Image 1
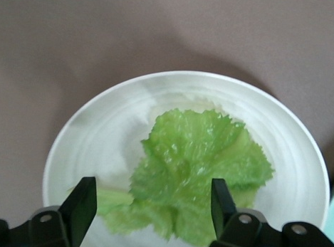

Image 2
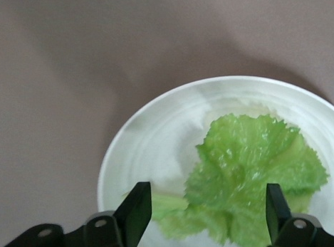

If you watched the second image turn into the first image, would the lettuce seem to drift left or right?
left
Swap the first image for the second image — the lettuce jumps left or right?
right
